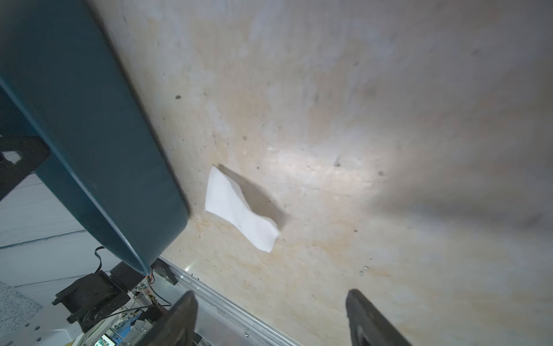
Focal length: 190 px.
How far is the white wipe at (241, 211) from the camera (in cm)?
16.1
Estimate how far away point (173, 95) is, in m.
0.137
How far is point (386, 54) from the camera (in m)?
0.070
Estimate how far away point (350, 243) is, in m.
0.126
